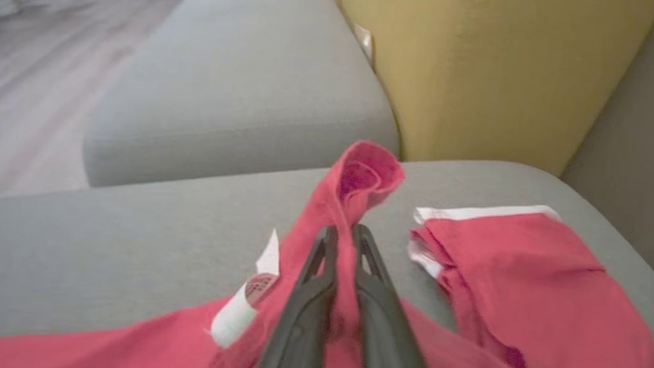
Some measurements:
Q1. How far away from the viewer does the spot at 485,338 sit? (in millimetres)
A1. Somewhere near 177 millimetres.

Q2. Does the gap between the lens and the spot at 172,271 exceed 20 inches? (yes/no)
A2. no

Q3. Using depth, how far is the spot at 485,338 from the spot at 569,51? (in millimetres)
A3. Straight line: 434 millimetres.

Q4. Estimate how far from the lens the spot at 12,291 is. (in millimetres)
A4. I'd say 256 millimetres.

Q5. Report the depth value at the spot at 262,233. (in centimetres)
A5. Around 30.0 centimetres.

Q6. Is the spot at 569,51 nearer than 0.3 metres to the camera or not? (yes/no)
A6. no

